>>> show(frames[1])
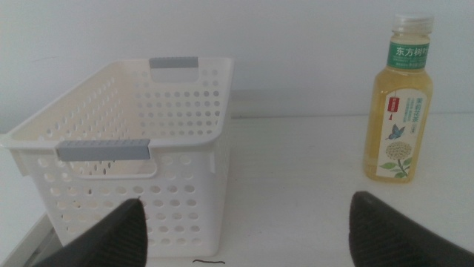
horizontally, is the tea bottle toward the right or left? Right.
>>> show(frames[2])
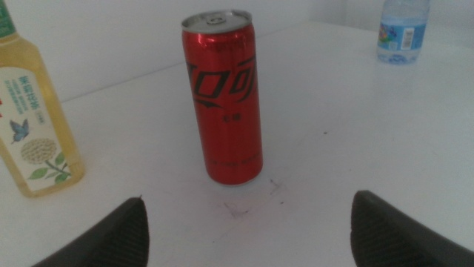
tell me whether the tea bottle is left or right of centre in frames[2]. Left.
